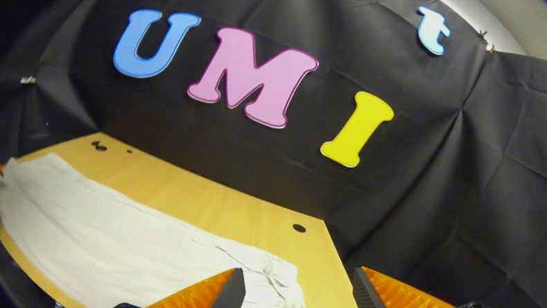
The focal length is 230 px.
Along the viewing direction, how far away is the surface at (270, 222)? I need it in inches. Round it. That's 29 inches.
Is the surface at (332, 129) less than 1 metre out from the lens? Yep
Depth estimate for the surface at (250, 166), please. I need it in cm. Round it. Around 80 centimetres.
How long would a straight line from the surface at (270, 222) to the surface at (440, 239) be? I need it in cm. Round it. Around 68 centimetres.
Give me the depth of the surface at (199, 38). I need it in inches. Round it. The camera is 24 inches from the surface at (199, 38).
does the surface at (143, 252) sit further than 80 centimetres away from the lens Nope
